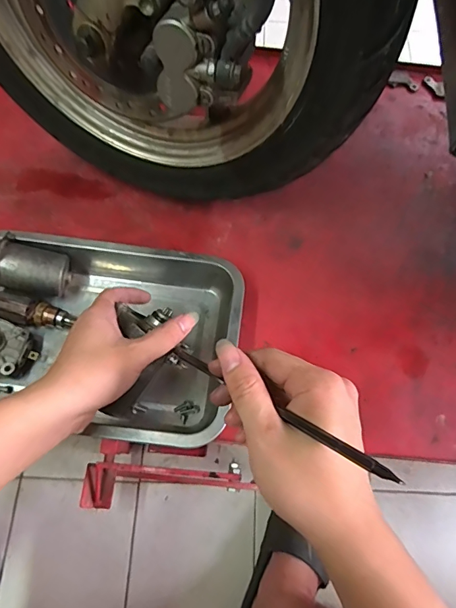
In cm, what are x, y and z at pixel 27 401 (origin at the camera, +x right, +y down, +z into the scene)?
(-13.9, 6.8, 29.9)

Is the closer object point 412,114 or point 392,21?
point 392,21

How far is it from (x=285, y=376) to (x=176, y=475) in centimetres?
40.5

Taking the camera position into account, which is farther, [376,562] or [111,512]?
[111,512]

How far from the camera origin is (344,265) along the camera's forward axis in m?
0.55

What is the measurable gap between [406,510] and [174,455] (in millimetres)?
422

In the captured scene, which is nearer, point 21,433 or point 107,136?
point 21,433

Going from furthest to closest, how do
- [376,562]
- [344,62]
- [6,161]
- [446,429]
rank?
[6,161], [446,429], [344,62], [376,562]

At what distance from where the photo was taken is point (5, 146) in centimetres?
59.4

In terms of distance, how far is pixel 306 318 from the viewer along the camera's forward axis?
51.5 cm

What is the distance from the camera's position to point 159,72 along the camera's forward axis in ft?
1.07

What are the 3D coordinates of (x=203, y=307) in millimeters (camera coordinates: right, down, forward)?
(-28, 4, 510)

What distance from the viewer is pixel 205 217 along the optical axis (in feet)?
1.85

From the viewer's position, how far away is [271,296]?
0.52 m

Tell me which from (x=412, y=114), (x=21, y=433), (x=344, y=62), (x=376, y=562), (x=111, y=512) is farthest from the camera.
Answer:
(x=111, y=512)

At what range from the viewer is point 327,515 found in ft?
0.76

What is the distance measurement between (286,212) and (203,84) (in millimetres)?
262

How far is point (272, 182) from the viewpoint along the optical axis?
465mm

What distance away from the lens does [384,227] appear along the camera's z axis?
0.57 m

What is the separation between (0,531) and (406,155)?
2.807ft

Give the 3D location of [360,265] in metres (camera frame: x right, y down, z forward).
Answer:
(0.168, -0.049, 0.547)

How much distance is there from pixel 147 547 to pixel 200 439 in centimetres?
42.1

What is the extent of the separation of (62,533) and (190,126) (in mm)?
657
